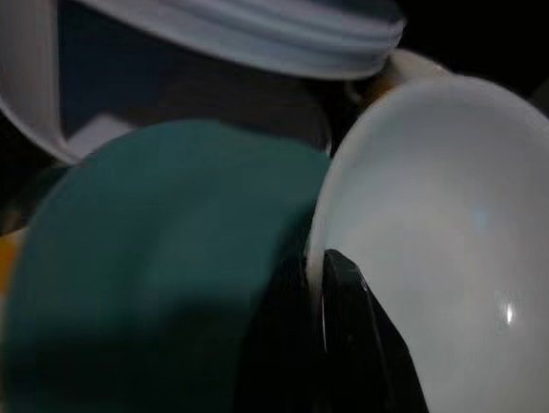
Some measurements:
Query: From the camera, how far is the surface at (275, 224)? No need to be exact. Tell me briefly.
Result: The depth is 7 in.
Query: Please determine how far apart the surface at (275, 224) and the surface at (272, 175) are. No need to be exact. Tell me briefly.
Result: 1 in
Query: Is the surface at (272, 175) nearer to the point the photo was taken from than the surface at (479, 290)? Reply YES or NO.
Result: NO
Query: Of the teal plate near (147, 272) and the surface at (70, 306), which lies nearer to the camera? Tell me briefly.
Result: It's the surface at (70, 306).
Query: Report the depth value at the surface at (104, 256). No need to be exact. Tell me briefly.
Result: The depth is 5 in.
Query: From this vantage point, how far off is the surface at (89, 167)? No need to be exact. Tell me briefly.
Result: I'd estimate 6 in.
